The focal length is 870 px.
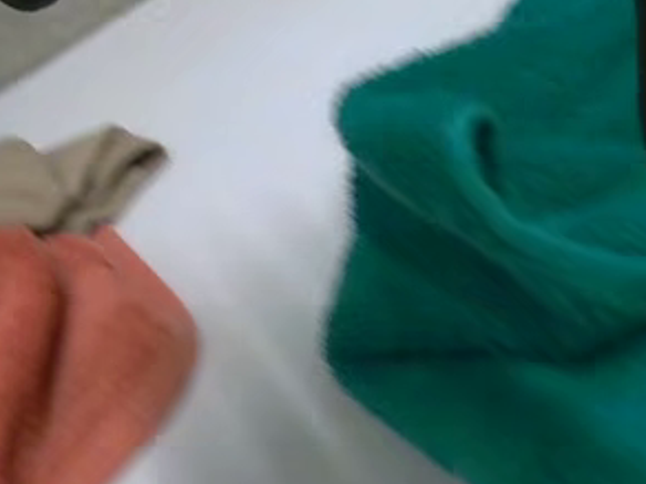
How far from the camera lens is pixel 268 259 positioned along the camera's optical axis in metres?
0.350

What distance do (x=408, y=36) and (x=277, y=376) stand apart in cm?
21.0

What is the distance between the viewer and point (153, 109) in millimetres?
495

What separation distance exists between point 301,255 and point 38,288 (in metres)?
0.100

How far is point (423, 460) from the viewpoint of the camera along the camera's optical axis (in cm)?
26.7

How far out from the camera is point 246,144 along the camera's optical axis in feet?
1.382

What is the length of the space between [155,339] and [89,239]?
0.105 m

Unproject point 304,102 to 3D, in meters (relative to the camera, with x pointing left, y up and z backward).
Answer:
(0.010, 0.070, -0.428)

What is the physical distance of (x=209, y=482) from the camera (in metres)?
0.285

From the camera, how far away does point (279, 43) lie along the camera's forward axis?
0.492m

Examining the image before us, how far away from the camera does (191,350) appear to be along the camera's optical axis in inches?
12.61

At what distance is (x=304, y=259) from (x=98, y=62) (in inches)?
12.61

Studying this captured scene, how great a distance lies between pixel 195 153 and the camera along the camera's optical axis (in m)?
0.434

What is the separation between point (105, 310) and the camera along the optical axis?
1.071 feet

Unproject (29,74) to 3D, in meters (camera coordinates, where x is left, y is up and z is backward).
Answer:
(0.227, 0.130, -0.659)

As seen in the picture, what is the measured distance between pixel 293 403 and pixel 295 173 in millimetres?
124

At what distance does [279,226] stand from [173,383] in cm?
8.3

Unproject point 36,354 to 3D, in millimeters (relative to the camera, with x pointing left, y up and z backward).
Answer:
(103, -40, -319)
